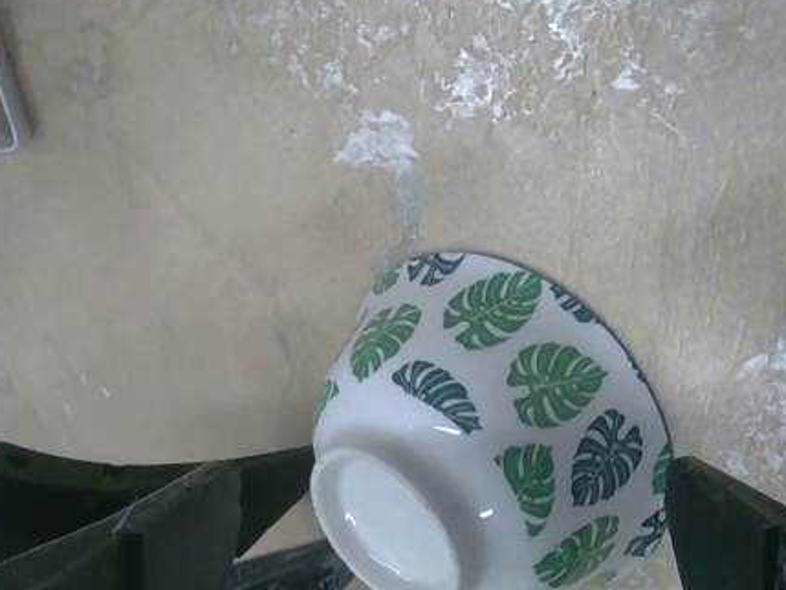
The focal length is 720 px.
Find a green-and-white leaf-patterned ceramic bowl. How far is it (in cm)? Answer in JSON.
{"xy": [493, 449], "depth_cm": 17.7}
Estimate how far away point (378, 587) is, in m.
0.215
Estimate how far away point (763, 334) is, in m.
0.165
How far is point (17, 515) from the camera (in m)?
0.247
